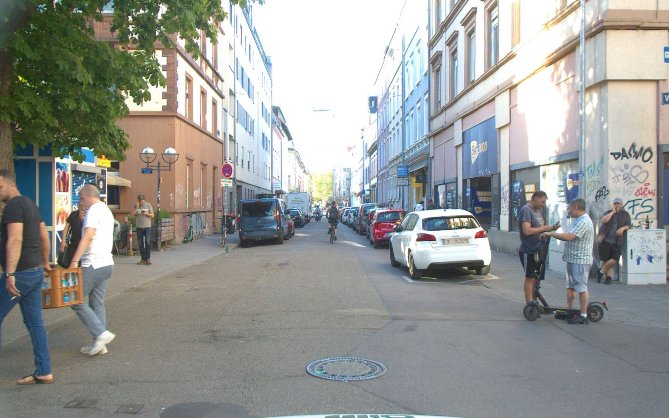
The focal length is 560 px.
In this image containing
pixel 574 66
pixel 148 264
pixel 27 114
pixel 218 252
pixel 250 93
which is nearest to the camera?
pixel 27 114

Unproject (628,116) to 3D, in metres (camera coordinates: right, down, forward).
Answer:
(5.90, -1.75, 11.53)

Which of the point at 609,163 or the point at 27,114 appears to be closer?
the point at 27,114

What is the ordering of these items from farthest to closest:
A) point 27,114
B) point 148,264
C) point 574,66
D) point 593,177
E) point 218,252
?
1. point 218,252
2. point 148,264
3. point 574,66
4. point 593,177
5. point 27,114

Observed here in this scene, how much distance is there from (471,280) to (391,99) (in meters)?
38.3

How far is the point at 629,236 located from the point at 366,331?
22.1ft

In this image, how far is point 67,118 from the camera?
37.1 feet

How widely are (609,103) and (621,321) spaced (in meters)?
5.36

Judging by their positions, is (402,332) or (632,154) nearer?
(402,332)

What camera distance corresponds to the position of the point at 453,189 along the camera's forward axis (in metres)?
25.1

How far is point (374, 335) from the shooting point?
6892 mm

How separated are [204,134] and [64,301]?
23.6m

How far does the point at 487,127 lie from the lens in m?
19.7

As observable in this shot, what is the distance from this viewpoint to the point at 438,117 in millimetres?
28271

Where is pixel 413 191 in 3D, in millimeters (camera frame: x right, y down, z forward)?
(4792, -890, 36884)

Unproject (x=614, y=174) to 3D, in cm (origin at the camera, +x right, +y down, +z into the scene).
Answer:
(563, -61, 1155)

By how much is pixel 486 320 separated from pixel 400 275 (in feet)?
17.5

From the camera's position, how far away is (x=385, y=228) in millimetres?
22478

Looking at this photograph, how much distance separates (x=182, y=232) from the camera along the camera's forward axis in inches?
943

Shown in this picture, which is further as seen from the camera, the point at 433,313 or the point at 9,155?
the point at 9,155

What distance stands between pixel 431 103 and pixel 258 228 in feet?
38.6

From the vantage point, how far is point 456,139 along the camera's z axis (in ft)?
78.7

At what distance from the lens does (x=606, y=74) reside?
11.5 m
